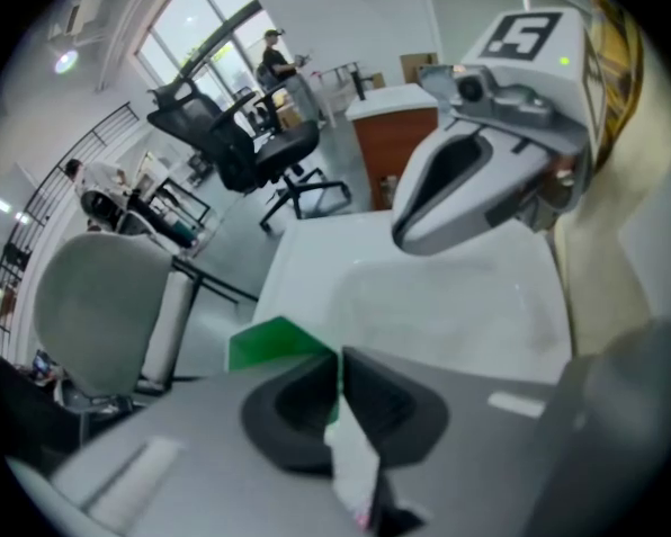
From where the camera is, is the spot at pixel <346, 170> the more distant one compared to the shallow basin at <447, 303>?
[A] Yes [B] No
-> A
Judge whether the spot at pixel <472, 337> lies more than 31 cm away from the camera.
[A] No [B] Yes
-> A
How far is the spot at pixel <449, 277> from where the picture was taken?
[A] 17.6 cm [B] 29.5 cm
-> A
What is the distance between the camera and the spot at pixel <354, 302>?
[A] 20.8 cm [B] 45.6 cm
-> A
what is distance between the spot at pixel <310, 135> and the shallow basin at <447, 303>
[A] 39.3 cm [B] 94.9 cm [C] 61.1 cm [D] 147.3 cm
-> B
Distance between the spot at pixel <354, 302> and the spot at pixel <449, 277> please
[A] 11.9 cm [B] 8.4 cm
-> A
Determine the distance from the spot at pixel <346, 170> to the spot at pixel <493, 261>.
[A] 36.8 cm [B] 137.1 cm [C] 19.1 cm [D] 71.1 cm
-> B
